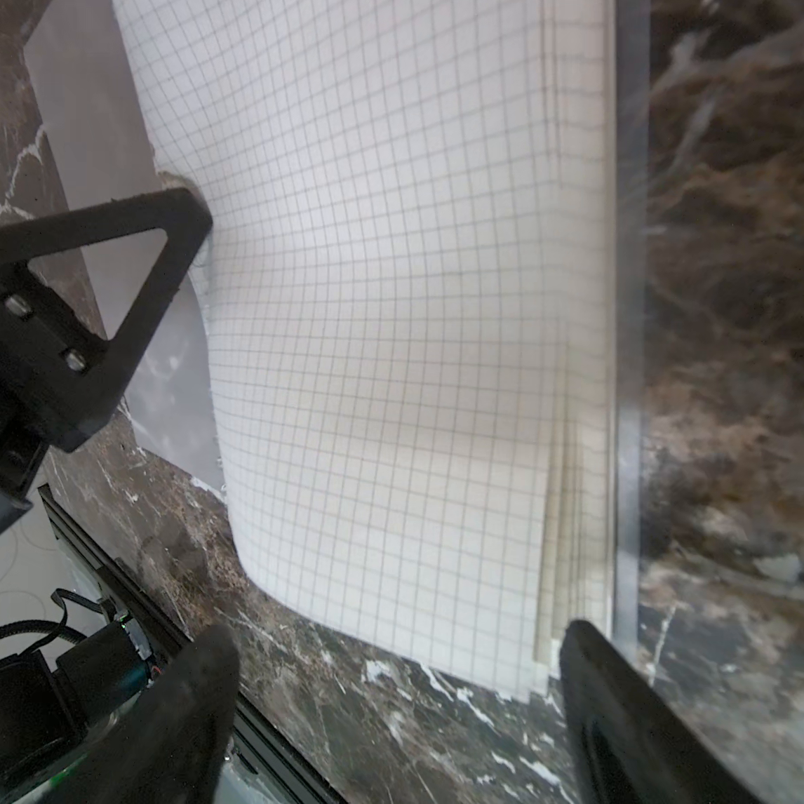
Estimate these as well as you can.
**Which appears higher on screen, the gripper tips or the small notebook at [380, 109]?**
In the image, the small notebook at [380, 109] appears higher than the gripper tips.

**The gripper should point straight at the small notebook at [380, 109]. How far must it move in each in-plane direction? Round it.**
Slide 0.01 m left and 0.09 m up.

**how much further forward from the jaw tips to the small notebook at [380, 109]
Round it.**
Looks like 0.07 m.

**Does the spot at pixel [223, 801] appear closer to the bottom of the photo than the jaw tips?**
Yes.

